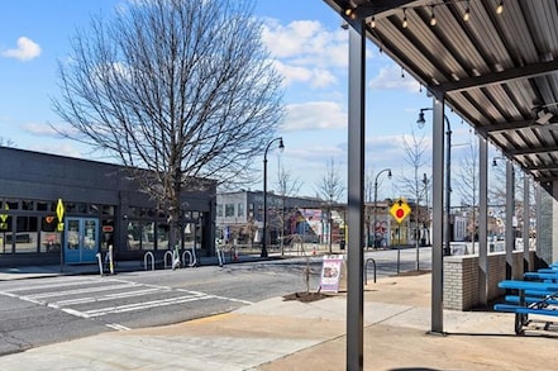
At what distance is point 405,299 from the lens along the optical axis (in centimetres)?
1162

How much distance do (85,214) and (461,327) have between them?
20.9 meters

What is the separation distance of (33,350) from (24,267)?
1631cm

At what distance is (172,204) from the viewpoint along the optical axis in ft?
78.0

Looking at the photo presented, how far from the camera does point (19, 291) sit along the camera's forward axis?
13.7 metres

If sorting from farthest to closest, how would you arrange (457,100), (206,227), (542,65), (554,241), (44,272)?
(206,227) → (44,272) → (554,241) → (457,100) → (542,65)

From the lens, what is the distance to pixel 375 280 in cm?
1577

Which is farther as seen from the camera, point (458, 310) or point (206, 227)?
point (206, 227)

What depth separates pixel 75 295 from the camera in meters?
12.9

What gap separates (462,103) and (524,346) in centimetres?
452

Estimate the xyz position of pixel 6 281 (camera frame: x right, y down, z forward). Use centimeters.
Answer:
(-984, 349, 1686)

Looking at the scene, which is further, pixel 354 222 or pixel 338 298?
pixel 338 298

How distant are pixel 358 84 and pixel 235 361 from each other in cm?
386

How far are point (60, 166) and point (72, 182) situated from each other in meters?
1.00

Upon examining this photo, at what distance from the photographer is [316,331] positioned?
807 cm

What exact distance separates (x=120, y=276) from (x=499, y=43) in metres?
15.7

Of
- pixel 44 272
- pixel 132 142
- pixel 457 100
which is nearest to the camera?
pixel 457 100

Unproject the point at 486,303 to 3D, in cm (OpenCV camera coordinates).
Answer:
(491, 279, 1093)

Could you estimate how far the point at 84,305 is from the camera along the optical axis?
1133 centimetres

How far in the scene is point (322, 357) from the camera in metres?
6.27

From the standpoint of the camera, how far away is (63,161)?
2374 centimetres

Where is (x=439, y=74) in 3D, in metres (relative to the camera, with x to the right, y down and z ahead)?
(2.59, -1.78, 7.68)

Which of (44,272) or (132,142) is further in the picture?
(132,142)
